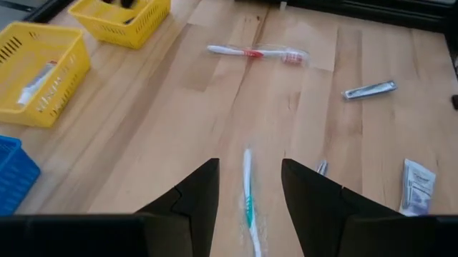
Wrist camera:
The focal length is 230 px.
[request] Lining up with the toothbrush near 293,56 — what's the left/right and up/down move for the gripper? Use a full sentence.
[reply] Pointing the fingers straight at the toothbrush near 293,56 calls for a shift of 94 millimetres to the right and 40 millimetres up.
[request] How far does the hand need to go straight ahead to be even with the toothbrush near 293,56? Use a full sentence.
[reply] The fingertips would draw level with the toothbrush near 293,56 after a forward move of 311 millimetres.
